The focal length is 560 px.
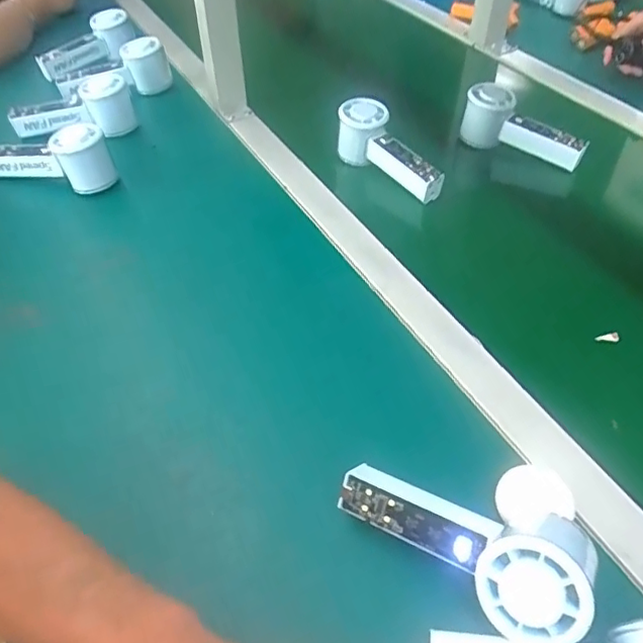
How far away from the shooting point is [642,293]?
1.027m

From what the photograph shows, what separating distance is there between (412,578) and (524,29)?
0.885 metres

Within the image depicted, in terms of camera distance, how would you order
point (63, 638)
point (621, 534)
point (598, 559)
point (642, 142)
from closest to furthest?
1. point (63, 638)
2. point (598, 559)
3. point (621, 534)
4. point (642, 142)

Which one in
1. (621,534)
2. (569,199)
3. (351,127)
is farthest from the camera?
(569,199)

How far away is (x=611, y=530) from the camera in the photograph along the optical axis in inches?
14.55

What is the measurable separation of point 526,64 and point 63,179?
2.284 feet

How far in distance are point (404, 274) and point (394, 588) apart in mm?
272

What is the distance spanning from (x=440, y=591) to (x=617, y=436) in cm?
84.8

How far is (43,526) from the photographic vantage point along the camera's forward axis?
0.326 m

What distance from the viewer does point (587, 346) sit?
1.009m

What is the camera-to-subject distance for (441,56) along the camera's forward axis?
3.139 feet

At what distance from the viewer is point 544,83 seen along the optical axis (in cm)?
86.7

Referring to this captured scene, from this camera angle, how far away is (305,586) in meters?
0.367

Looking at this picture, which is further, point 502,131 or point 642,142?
point 642,142

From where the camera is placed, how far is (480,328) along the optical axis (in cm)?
99.9

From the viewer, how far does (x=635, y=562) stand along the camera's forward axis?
355 millimetres

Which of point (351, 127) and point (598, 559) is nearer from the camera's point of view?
point (598, 559)

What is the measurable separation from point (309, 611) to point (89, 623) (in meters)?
0.137

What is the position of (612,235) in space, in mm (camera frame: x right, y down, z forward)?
(478, -142, 925)

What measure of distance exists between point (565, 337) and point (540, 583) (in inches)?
31.12

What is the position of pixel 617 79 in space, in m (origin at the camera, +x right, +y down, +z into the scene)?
(0.433, -0.354, 0.823)

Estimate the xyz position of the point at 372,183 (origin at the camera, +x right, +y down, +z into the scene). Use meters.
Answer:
(0.059, -0.160, 0.652)

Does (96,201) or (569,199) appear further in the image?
(569,199)
